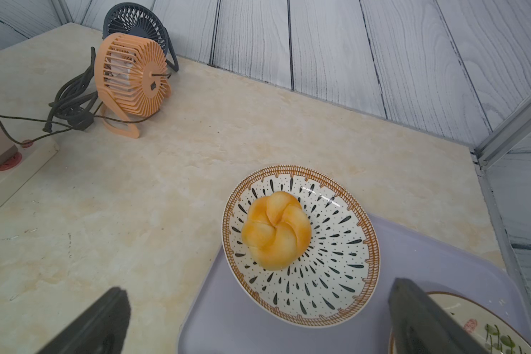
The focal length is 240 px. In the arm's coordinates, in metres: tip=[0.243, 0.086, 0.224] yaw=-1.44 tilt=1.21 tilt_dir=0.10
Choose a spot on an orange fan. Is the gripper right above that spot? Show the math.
Orange fan: at (129, 70)
Going straight down, the gripper lands: below the picture
Offset right in the picture ~ -0.180 m
Offset up in the picture ~ 0.321 m
Picture right, in the arm's axes = (cos(yaw), sin(yaw)) = (cos(-1.44), sin(-1.44)) = (0.130, -0.991)
Picture up, in the arm's axes = (-sin(yaw), cos(yaw)) = (0.991, 0.130)
Move = offset right * picture right + offset up * picture up = -0.180 * (0.130, -0.991) + 0.321 * (0.991, 0.130) = (0.295, 0.220) m
Target = tip + move = (0.243, 0.086) + (0.295, 0.220) = (0.538, 0.306) m
Distance to move = sqrt(0.295**2 + 0.220**2) = 0.368 m
Lined up (within 0.02 m)? 0.368 >= 0.02, so no
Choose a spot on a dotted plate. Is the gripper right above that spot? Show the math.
Dotted plate: at (316, 293)
Going straight down, the gripper lands: below the picture
Offset right in the picture ~ 0.095 m
Offset up in the picture ~ 0.053 m
Picture right, in the arm's axes = (cos(yaw), sin(yaw)) = (cos(-1.44), sin(-1.44)) = (0.130, -0.991)
Picture up, in the arm's axes = (-sin(yaw), cos(yaw)) = (0.991, 0.130)
Move = offset right * picture right + offset up * picture up = 0.095 * (0.130, -0.991) + 0.053 * (0.991, 0.130) = (0.065, -0.087) m
Target = tip + move = (0.243, 0.086) + (0.065, -0.087) = (0.308, -0.001) m
Distance to move = sqrt(0.065**2 + (-0.087)**2) = 0.109 m
Lined up (within 0.02 m)? 0.109 >= 0.02, so no
